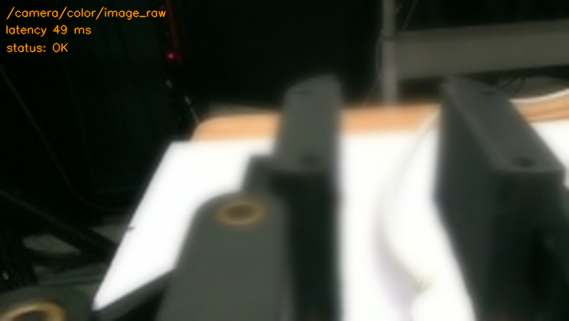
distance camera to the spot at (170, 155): 468 millimeters
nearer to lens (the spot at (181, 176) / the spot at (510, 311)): the spot at (510, 311)
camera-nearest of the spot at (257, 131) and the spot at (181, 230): the spot at (181, 230)
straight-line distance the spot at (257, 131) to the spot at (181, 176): 121 millimeters
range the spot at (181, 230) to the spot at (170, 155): 114 millimeters
